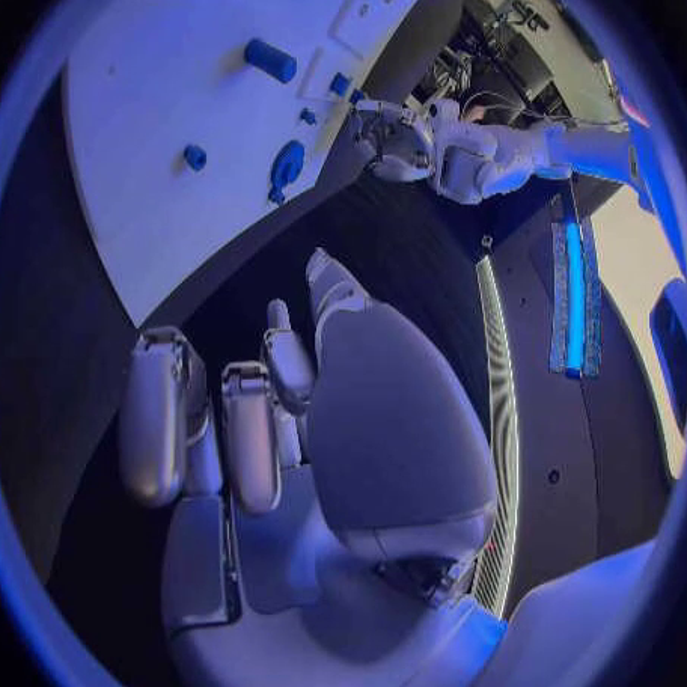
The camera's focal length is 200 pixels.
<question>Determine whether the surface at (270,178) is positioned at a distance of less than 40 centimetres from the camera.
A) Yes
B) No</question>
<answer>A</answer>
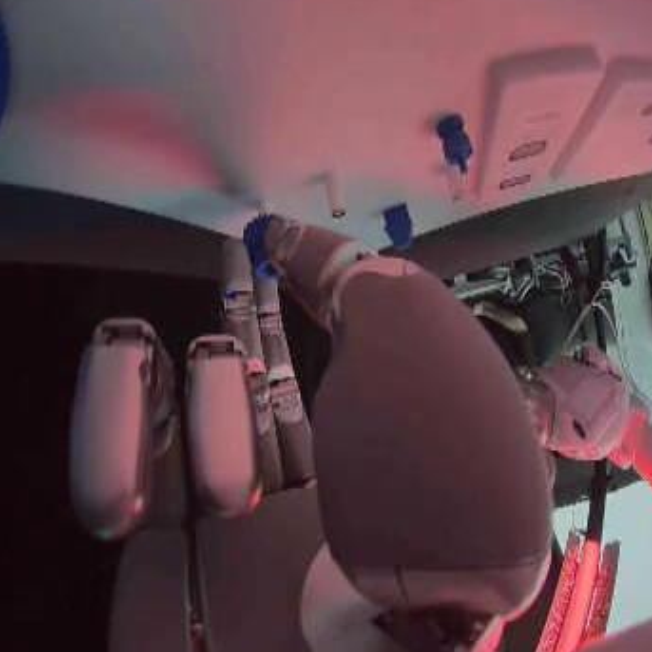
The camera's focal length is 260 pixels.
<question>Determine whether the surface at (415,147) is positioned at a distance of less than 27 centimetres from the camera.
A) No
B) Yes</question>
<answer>B</answer>
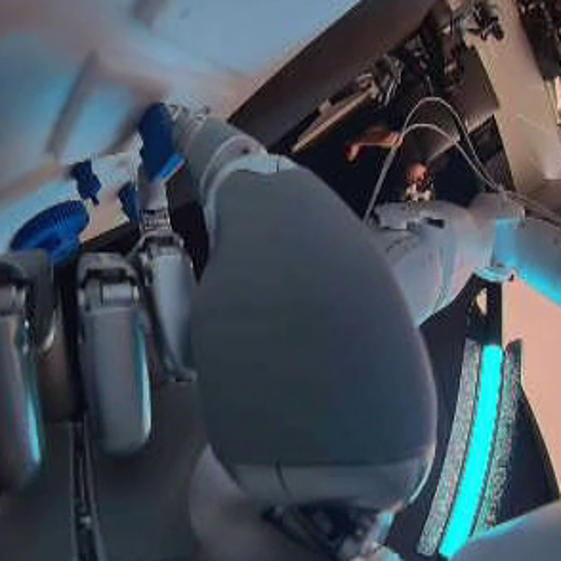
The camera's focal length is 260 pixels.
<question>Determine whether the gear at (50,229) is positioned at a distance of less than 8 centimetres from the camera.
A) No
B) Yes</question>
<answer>A</answer>
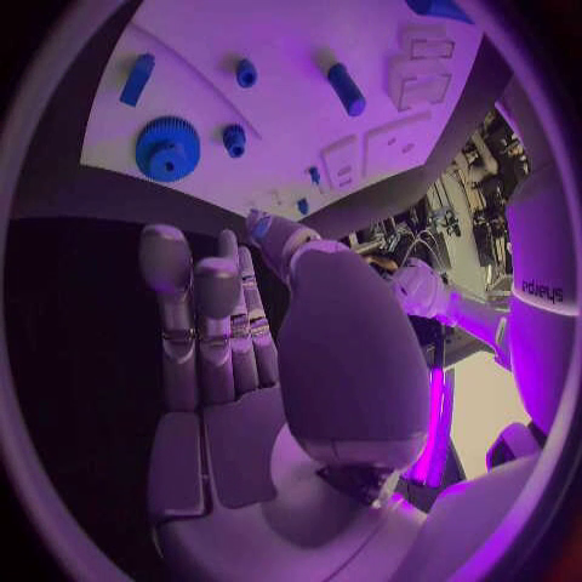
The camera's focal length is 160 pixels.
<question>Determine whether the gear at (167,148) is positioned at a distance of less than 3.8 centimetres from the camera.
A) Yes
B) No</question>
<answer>B</answer>
